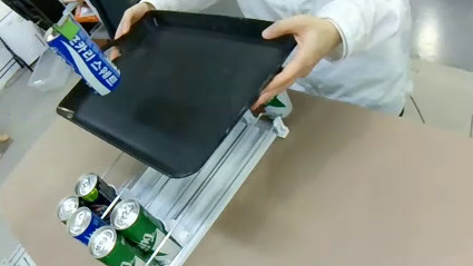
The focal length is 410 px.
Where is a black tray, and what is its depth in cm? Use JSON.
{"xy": [195, 70], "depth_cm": 64.8}
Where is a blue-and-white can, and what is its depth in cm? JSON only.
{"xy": [69, 38], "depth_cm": 51.5}
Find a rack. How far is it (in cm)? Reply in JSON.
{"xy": [187, 204], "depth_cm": 72.0}
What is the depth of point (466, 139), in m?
0.57
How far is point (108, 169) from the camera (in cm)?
88.2
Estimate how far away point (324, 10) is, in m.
0.55
